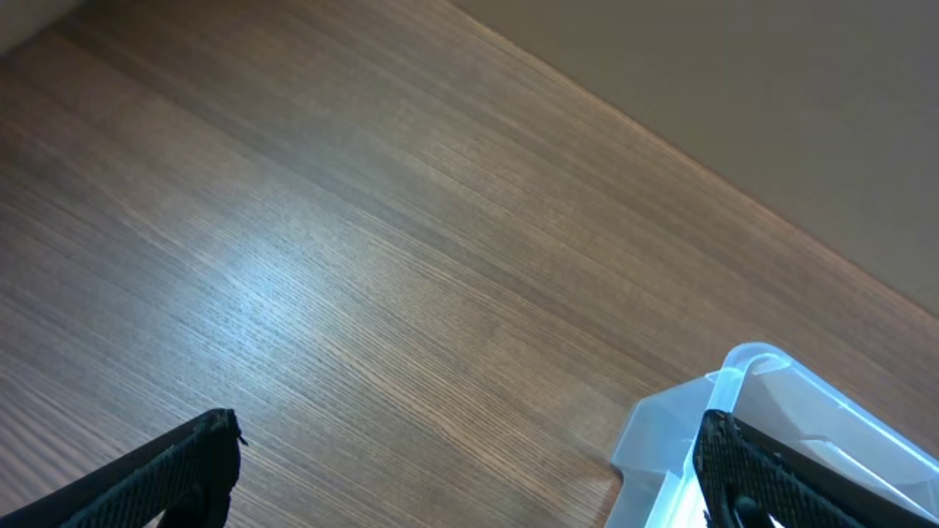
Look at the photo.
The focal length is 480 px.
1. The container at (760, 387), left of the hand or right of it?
Should be right.
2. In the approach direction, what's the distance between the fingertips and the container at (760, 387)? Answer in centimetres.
Around 17.1 centimetres to go.
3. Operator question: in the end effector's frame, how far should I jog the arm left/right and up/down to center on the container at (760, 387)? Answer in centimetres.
You'd move 18.8 centimetres to the right and 13.5 centimetres down.
